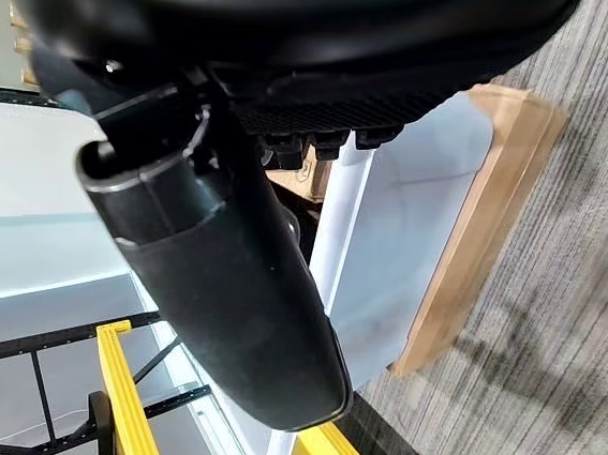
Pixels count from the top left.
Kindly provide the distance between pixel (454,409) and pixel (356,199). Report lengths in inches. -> 25.7
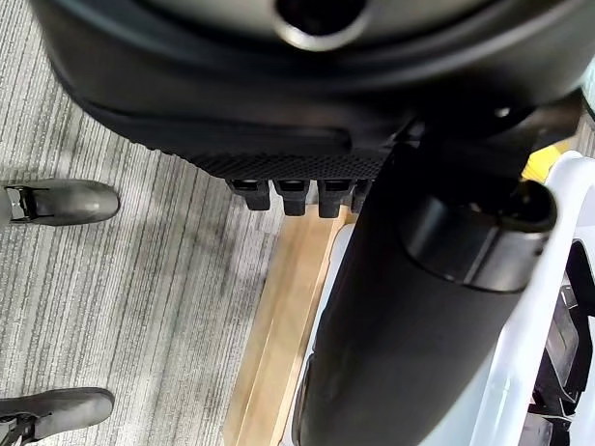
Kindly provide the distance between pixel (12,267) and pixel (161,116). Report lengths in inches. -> 22.6
